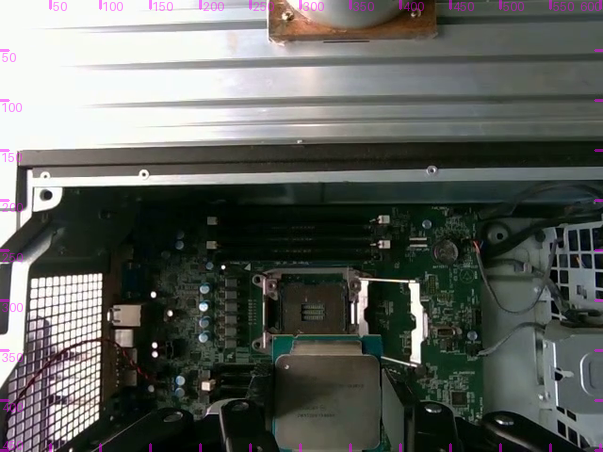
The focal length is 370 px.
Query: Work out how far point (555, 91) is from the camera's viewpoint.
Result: 13.3 inches.
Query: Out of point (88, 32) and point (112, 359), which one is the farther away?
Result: Point (88, 32).
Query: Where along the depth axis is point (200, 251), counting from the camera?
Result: 12.8 inches.
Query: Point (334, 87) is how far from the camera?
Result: 13.7 inches.
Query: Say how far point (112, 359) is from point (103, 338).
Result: 0.9 inches.
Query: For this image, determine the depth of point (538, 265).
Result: 13.0 inches.
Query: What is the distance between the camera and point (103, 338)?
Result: 11.3 inches.
